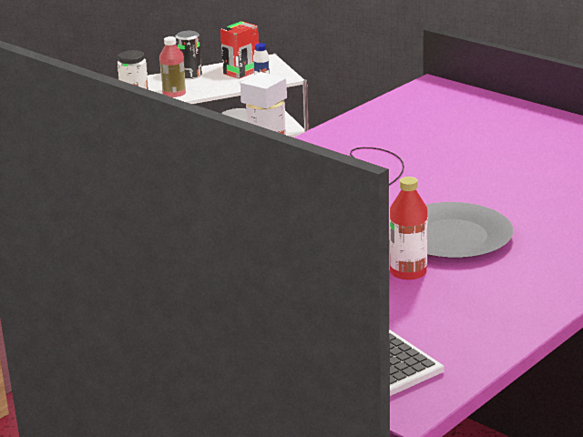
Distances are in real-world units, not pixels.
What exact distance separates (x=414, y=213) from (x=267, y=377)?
471 millimetres

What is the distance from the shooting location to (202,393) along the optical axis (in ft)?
6.766

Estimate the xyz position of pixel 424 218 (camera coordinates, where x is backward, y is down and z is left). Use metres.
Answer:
(-2.272, 0.001, -0.227)

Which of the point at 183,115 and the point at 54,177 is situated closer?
the point at 183,115

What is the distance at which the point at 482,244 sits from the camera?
240.7cm

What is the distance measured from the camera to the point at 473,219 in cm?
249.2

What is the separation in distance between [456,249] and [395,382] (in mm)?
453

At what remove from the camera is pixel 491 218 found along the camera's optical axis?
248.2cm

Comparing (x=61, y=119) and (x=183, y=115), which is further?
(x=61, y=119)

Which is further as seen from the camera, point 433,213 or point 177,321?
point 433,213

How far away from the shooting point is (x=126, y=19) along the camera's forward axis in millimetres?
5259

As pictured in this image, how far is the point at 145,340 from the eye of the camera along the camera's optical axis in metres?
2.118

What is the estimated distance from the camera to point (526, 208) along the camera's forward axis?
99.89 inches

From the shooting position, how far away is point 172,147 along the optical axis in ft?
6.191

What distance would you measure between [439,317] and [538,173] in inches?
23.48

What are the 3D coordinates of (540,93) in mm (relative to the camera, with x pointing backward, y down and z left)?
(-2984, -281, -560)

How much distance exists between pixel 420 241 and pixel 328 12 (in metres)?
2.717
